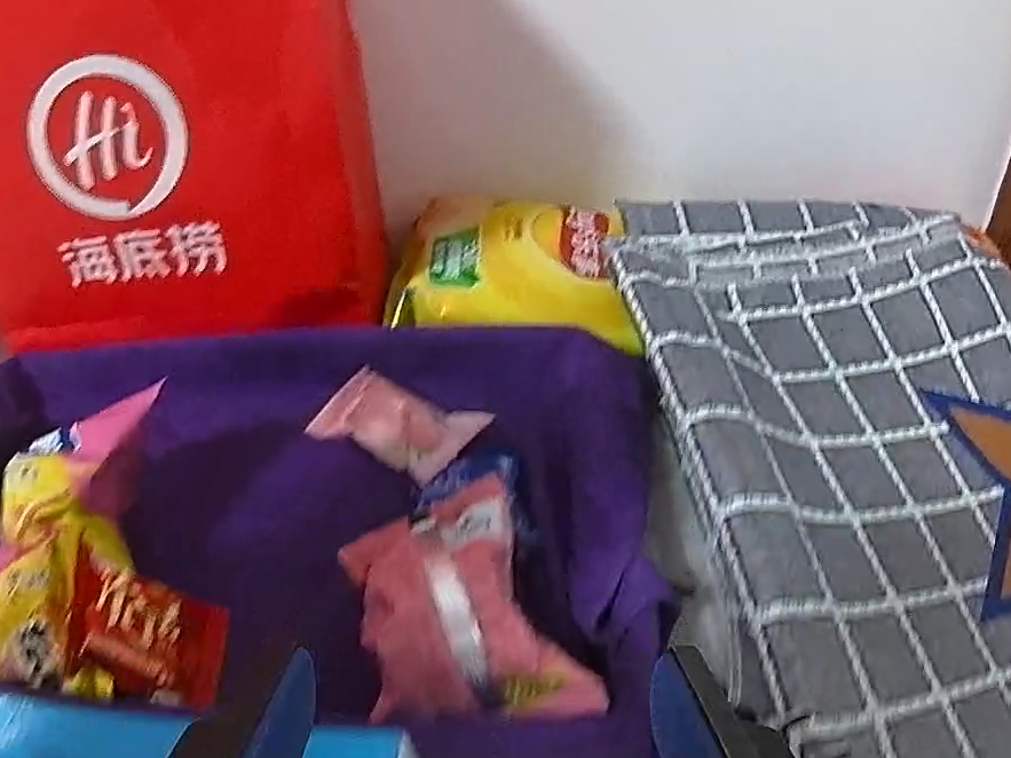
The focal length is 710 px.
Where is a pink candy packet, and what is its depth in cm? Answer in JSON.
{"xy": [386, 419], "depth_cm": 31.2}
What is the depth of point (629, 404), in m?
0.31
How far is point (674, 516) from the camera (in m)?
0.30
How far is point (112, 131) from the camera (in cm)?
25.4
